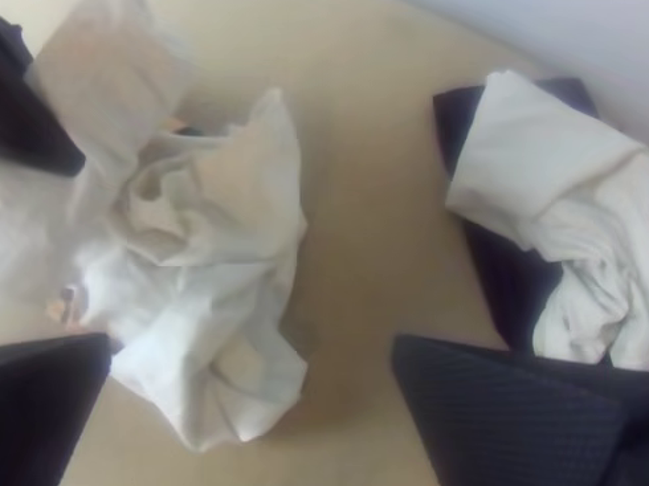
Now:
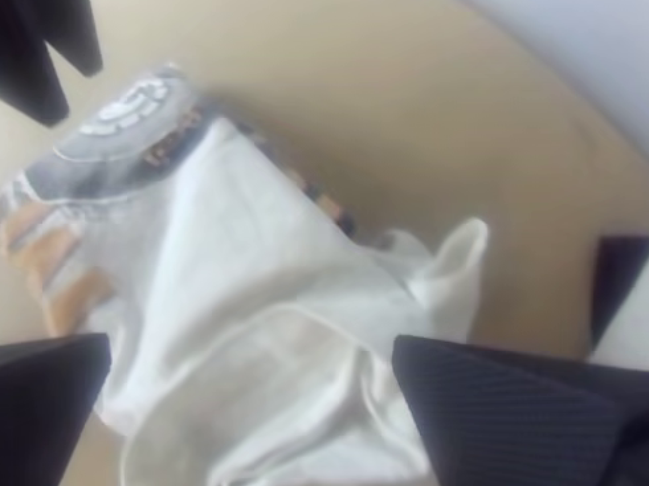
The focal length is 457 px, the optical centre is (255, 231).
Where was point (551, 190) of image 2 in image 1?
[377, 72]
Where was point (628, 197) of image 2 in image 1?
[459, 62]
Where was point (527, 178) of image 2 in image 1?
[351, 68]
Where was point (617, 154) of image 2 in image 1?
[441, 32]
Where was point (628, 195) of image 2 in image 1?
[459, 60]
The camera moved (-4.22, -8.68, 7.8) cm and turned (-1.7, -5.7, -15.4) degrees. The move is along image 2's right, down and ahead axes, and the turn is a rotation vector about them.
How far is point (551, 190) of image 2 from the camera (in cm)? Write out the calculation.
In image 1: (377, 72)
Lens distortion: too large to triangulate
Depth by eye ~ 30.0 cm
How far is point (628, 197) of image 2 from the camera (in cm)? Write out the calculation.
In image 1: (459, 62)
Lens distortion: too large to triangulate
Depth by eye ~ 29.9 cm
